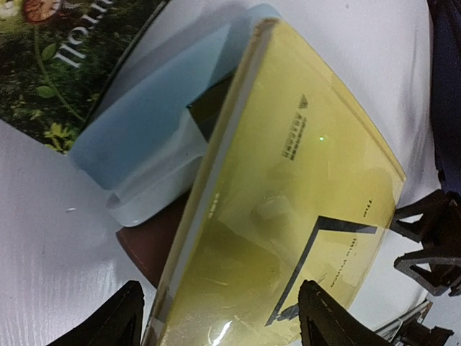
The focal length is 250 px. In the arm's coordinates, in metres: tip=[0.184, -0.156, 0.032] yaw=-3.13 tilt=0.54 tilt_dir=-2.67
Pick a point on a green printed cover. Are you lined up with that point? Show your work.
Green printed cover: pixel (54, 72)
Where the gripper would land: (193, 253)
Gap right in the picture ≈ -0.057 m
Gap up in the picture ≈ 0.090 m
Picture right, in the arm's axes = (cos(yaw), sin(yaw)) = (cos(-3.13), sin(-3.13)) = (-1.000, -0.012)
Picture up, in the arm's axes = (-sin(yaw), cos(yaw)) = (0.012, -1.000)
Move = gap right × picture right + gap up × picture up = -0.057 × (-1.000, -0.012) + 0.090 × (0.012, -1.000) = (0.058, -0.089) m
Target = tip + move = (0.184, -0.156) + (0.058, -0.089) = (0.242, -0.245) m
Length of the move = √(0.058² + (-0.089)²) = 0.106 m
Lined up (within 0.02 m)? 0.106 ≥ 0.02, so no
